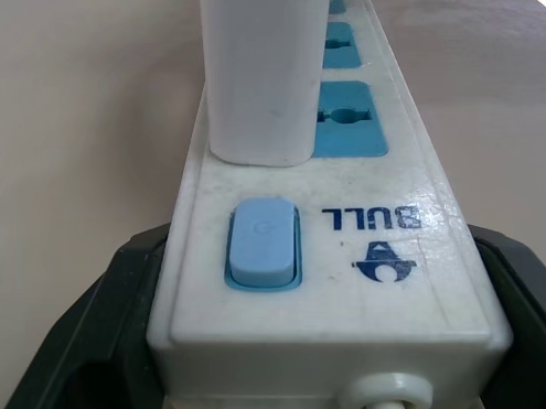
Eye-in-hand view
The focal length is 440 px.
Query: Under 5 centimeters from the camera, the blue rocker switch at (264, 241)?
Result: no
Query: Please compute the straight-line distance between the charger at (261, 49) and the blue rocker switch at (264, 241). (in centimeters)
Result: Close to 3.3 centimeters.
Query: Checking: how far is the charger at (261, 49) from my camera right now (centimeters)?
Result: Somewhere near 7.4 centimeters.
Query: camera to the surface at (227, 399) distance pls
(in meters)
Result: 0.077 meters from the camera.
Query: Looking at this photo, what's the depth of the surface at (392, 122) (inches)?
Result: 4.2 inches or so.
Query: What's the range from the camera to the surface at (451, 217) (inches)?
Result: That's 3.3 inches.
